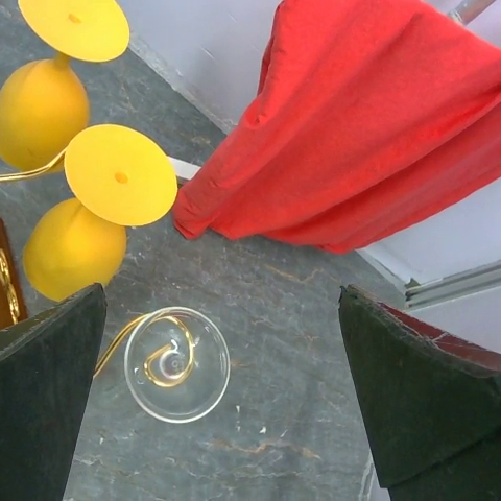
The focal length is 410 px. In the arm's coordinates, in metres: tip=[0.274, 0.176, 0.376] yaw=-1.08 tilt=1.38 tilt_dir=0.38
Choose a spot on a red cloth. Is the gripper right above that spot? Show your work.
Red cloth: at (385, 114)
Spot straight below the gripper: (61, 399)
Offset right in the picture: about 0.219 m
Offset up in the picture: about 0.250 m
Picture right, in the arm's axes = (cos(yaw), sin(yaw)) = (cos(-1.08), sin(-1.08)) = (0.471, -0.882)
Picture up, in the arm's axes = (-sin(yaw), cos(yaw)) = (0.882, 0.471)
Move = offset right * picture right + offset up * picture up = 0.219 * (0.471, -0.882) + 0.250 * (0.882, 0.471) = (0.324, -0.075) m
New position = tip + move = (0.274, 0.176) + (0.324, -0.075) = (0.598, 0.101) m
Distance to move = sqrt(0.324^2 + (-0.075)^2) = 0.333 m
Lined up (within 0.02 m)? 0.333 >= 0.02, so no
